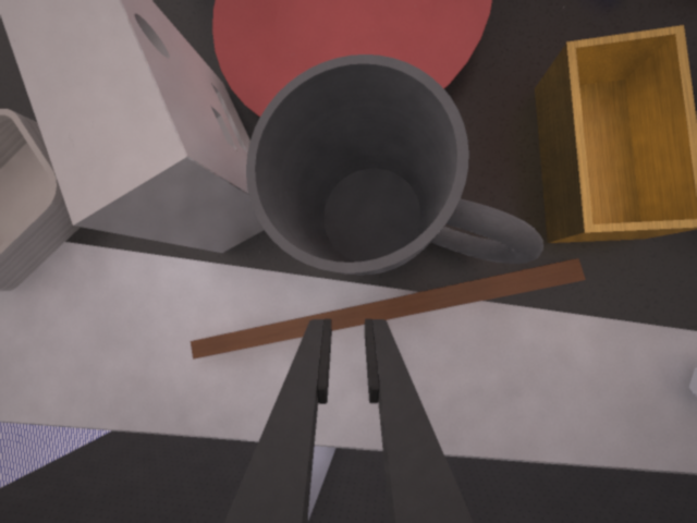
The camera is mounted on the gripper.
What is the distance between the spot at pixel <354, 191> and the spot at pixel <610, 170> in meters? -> 0.14m
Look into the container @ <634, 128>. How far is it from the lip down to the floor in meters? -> 0.03m
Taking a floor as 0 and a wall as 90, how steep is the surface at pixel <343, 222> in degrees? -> 0 degrees
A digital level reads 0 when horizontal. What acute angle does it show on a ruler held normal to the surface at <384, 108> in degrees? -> 2 degrees
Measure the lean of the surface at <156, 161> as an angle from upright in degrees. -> 90 degrees
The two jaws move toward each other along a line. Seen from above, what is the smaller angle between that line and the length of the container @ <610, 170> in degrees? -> 89 degrees
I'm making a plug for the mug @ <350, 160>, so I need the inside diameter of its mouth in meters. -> 0.07m
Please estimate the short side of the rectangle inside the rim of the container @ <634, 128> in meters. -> 0.04m
